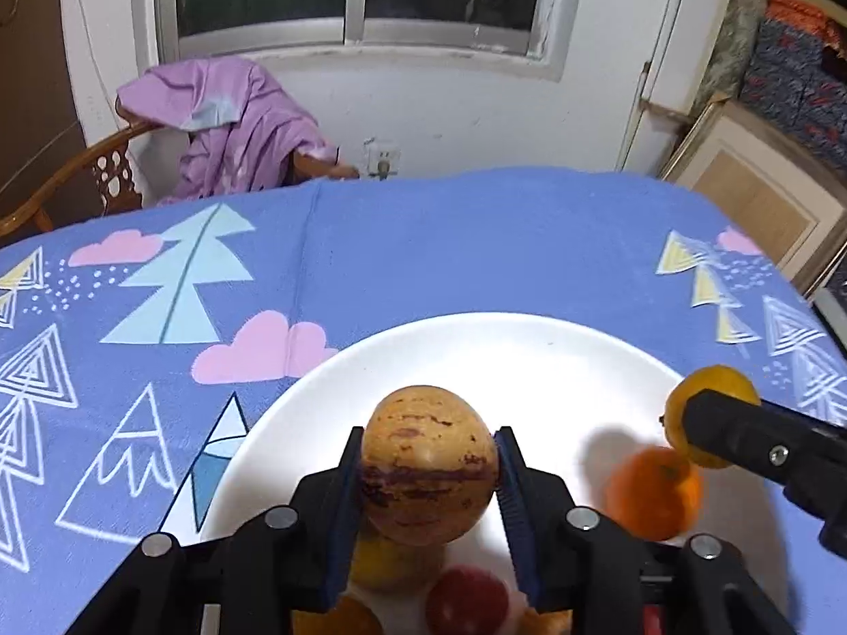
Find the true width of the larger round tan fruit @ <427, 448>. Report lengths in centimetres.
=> 3.5 centimetres.
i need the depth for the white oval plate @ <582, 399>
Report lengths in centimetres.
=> 20.9 centimetres.
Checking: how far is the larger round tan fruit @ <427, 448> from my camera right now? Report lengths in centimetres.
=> 9.7 centimetres.
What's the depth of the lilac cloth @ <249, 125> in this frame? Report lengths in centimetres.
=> 66.9 centimetres.
